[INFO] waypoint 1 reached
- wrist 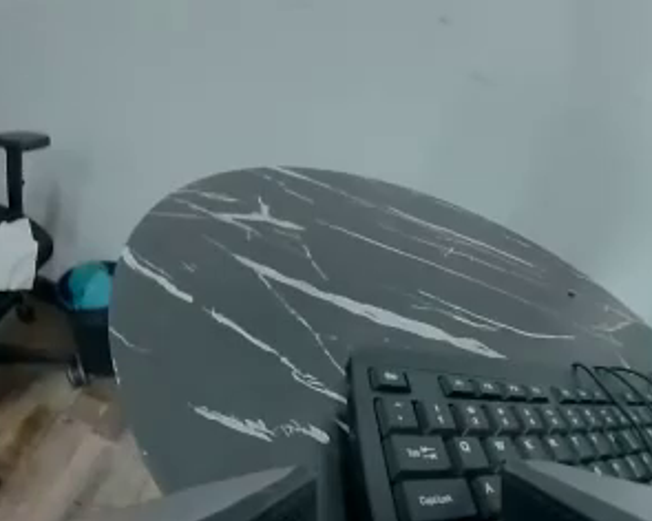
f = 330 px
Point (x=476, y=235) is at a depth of 57.3 cm.
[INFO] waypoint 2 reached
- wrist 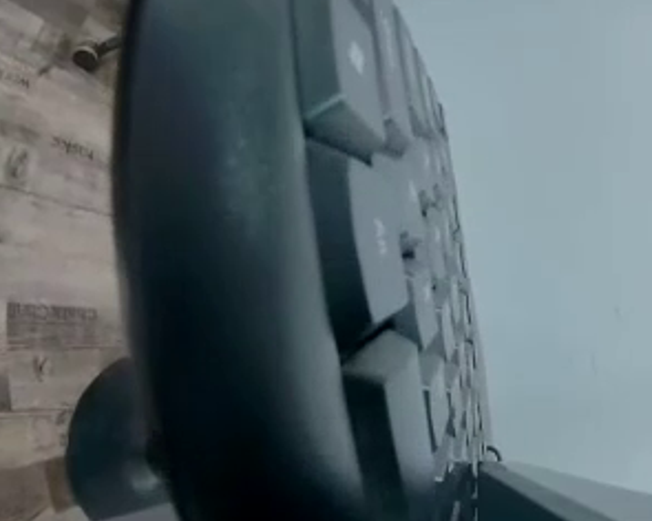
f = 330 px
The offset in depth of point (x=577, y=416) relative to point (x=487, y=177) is -22.8 cm.
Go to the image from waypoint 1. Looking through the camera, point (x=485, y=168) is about 70.1 cm away.
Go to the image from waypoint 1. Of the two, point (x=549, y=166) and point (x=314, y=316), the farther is point (x=549, y=166).
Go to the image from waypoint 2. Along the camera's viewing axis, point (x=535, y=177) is 77.9 cm out.
